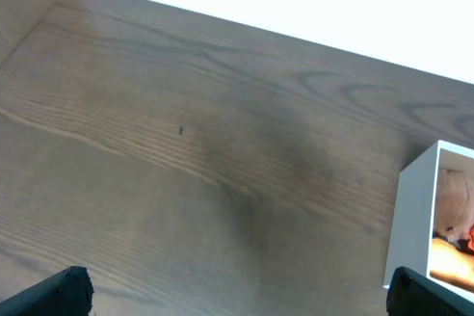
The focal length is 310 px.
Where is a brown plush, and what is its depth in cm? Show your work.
Location: (458, 196)
Edges: (456, 241), (460, 172)
Size in the image = √((460 - 456)² + (241 - 172)²) = 69 px
True size ≈ 8.9 cm
Depth = focal length × true size / size in the image = 310 × 8.9 / 69 = 40.0 cm
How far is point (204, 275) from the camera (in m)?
0.423
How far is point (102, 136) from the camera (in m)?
0.509
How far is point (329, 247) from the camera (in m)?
0.445
